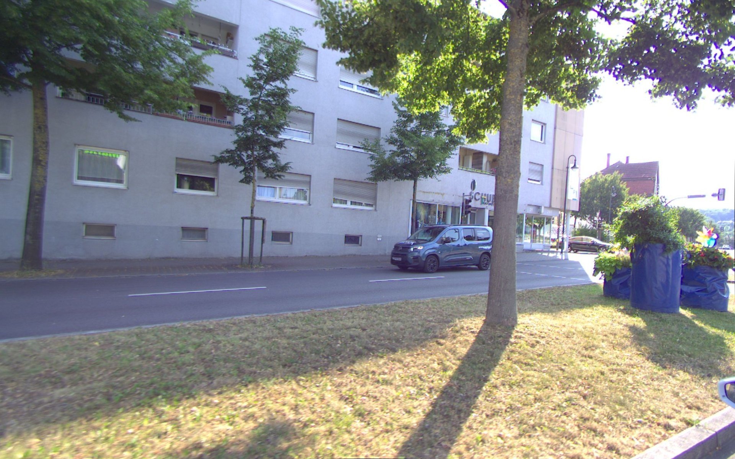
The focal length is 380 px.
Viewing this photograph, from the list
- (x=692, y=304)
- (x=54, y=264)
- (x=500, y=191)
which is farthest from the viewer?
(x=54, y=264)

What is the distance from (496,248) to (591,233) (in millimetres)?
50753

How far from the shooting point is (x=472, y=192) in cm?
2290

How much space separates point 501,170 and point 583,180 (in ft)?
167

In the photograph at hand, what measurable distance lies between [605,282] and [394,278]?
5.26 metres

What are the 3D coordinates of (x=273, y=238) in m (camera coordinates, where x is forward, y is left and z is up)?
(16.76, 4.29, -0.27)

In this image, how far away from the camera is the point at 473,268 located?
14.8m

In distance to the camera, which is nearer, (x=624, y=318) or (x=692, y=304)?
(x=624, y=318)

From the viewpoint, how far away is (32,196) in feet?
34.6

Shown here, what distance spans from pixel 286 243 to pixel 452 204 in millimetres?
11056

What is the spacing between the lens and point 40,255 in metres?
12.5

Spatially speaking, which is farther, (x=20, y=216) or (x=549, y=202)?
(x=549, y=202)

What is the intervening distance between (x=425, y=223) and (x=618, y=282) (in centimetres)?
1399

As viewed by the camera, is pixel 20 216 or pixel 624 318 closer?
pixel 624 318

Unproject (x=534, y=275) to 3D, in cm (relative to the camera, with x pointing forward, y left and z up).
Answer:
(1304, -568, -145)

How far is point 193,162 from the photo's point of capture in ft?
48.9

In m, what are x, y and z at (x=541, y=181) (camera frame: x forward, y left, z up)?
(26.35, -11.96, 3.44)

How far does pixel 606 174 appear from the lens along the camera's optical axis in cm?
4719

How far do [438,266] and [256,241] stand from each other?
7.82 meters

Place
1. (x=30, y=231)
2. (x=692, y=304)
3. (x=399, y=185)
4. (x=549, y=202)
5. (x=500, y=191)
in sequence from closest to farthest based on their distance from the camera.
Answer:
(x=500, y=191) → (x=692, y=304) → (x=30, y=231) → (x=399, y=185) → (x=549, y=202)

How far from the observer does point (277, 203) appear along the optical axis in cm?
1665

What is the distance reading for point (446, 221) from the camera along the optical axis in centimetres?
2234

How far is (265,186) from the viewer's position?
1667 centimetres
